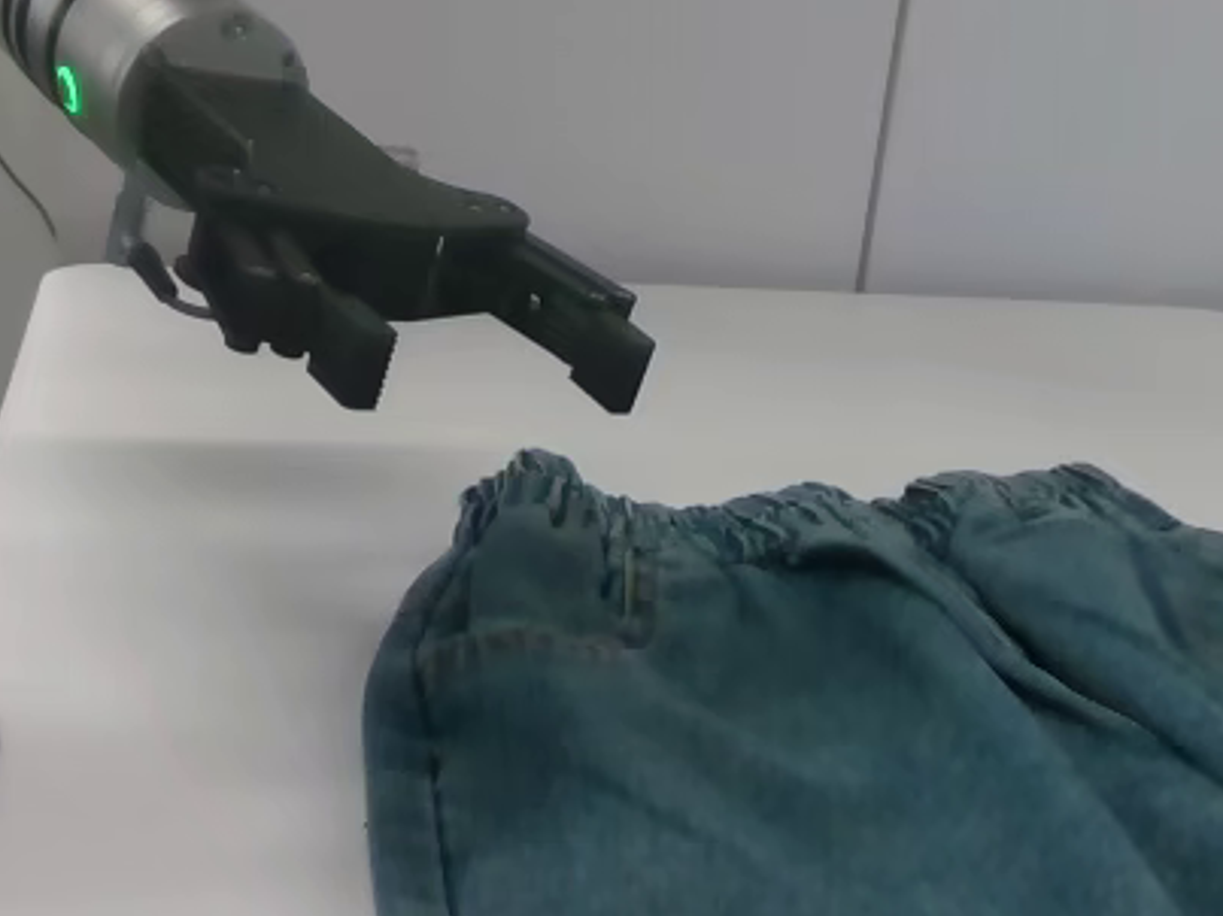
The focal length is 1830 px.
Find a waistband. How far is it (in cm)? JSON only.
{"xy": [763, 526], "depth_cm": 58.1}
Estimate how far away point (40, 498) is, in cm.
62.3
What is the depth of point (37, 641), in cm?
52.4
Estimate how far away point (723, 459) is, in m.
0.71
